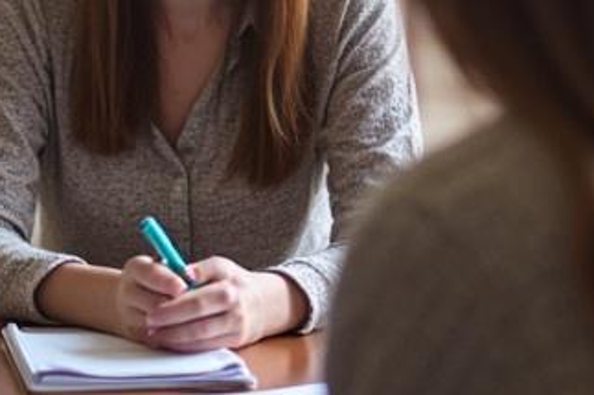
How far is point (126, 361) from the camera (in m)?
1.81
